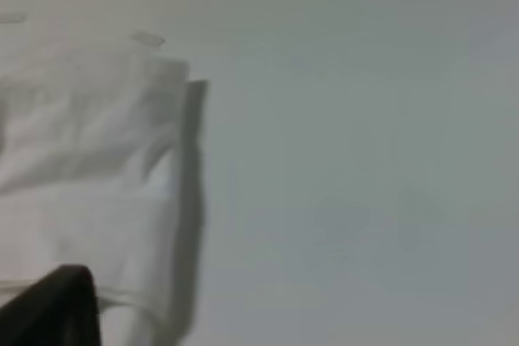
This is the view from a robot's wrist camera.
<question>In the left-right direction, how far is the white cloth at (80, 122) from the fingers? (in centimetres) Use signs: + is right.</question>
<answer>-15.1</answer>
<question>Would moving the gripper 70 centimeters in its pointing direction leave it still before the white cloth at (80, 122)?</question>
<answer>no</answer>
